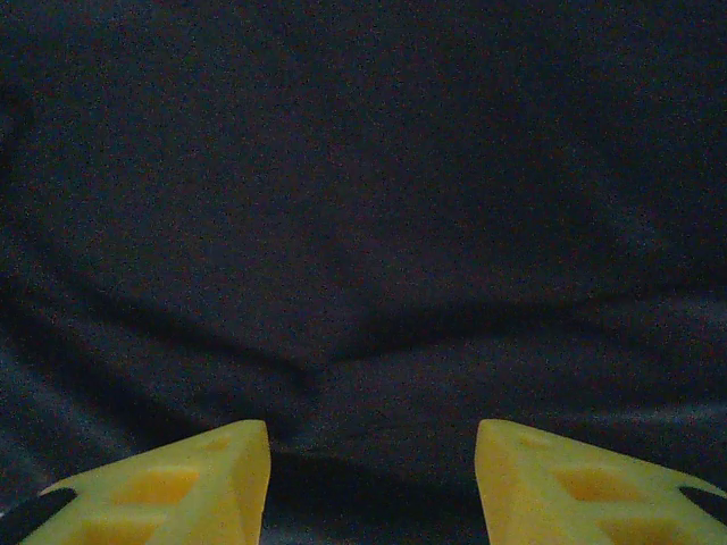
> Between the point at (165, 377) and the point at (554, 27), what's closest to the camera?
the point at (554, 27)
> Which has the larger distance to the camera, the point at (307, 208) or the point at (610, 470)?
the point at (307, 208)
> From where the camera sits, does the point at (173, 372) lie nearer than the point at (437, 299)? Answer yes or no.
no
> How far does the point at (569, 453) lie from the point of view of this shot?
7.3 cm
> distance the point at (307, 208) and the point at (554, 27)
12.4 cm
